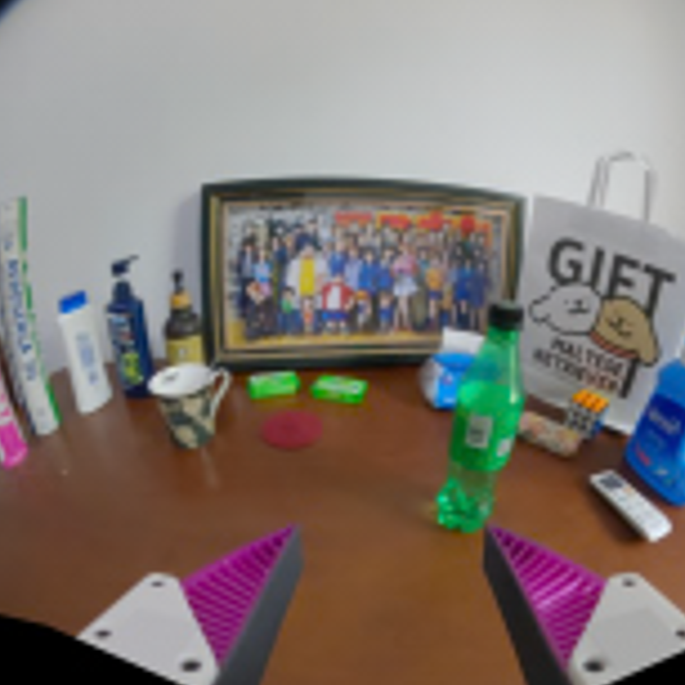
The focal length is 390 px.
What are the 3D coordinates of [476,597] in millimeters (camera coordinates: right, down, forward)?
(119, 236, 292)

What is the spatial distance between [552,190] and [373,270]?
45.4 cm

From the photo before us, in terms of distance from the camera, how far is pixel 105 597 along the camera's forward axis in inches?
10.63

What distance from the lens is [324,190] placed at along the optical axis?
0.661 meters

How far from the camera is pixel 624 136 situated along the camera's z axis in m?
0.677

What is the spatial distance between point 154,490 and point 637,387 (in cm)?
71.6

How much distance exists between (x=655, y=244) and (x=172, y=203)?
0.841 meters

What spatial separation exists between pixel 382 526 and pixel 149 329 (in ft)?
2.104

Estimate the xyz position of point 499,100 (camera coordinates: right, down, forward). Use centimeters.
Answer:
(30.1, -51.9, 65.4)

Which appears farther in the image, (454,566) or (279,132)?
(279,132)

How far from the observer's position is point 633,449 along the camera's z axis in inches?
17.18

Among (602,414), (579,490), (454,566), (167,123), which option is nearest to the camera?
(454,566)

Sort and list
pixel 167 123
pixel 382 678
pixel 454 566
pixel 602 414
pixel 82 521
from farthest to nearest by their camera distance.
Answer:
1. pixel 167 123
2. pixel 602 414
3. pixel 82 521
4. pixel 454 566
5. pixel 382 678

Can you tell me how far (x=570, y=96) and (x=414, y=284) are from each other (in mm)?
602

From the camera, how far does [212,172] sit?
2.219 feet

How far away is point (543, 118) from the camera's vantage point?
670 millimetres

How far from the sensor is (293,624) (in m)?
0.275

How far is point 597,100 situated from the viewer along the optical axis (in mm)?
644

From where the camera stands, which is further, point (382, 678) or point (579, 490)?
point (579, 490)

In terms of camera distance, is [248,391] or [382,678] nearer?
[382,678]

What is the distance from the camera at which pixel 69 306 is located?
1.727 ft

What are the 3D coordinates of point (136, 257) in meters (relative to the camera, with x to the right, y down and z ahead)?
(-0.355, -0.152, 0.592)

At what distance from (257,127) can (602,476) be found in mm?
815
